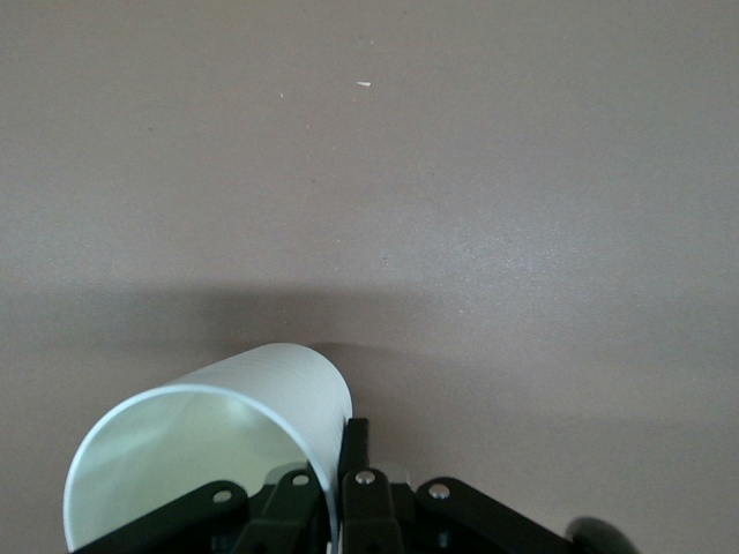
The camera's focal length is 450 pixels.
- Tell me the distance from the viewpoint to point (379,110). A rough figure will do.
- 0.21 m
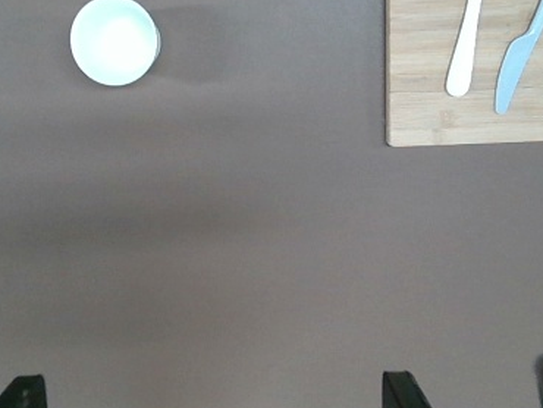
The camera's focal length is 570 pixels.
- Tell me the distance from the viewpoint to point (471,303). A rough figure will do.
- 0.63 m
